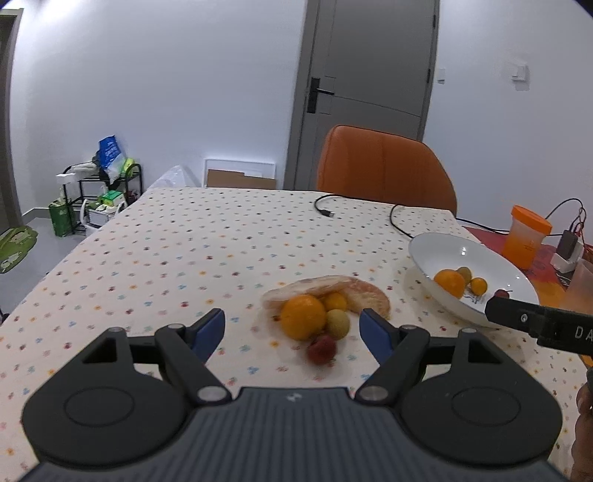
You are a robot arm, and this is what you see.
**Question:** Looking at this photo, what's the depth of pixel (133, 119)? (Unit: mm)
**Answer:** 1471 mm

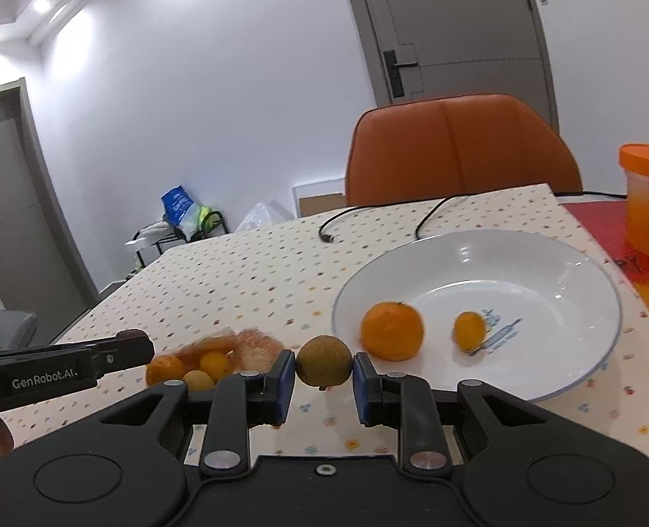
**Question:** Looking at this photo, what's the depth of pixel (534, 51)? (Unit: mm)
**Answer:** 1192 mm

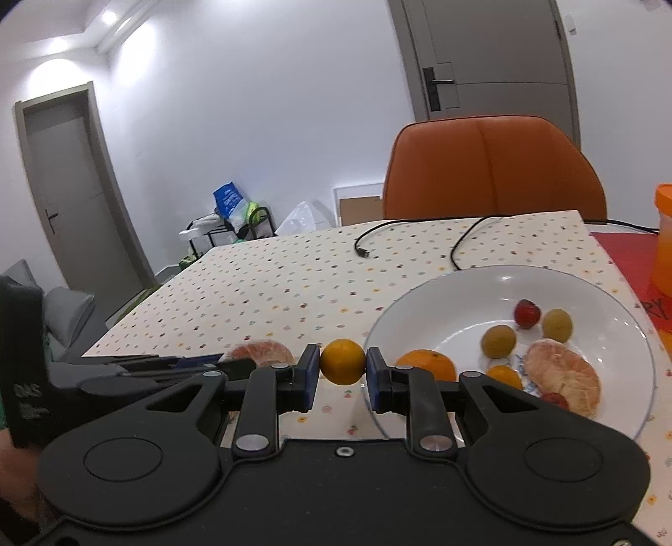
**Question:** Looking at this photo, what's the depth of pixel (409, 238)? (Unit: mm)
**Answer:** 437 mm

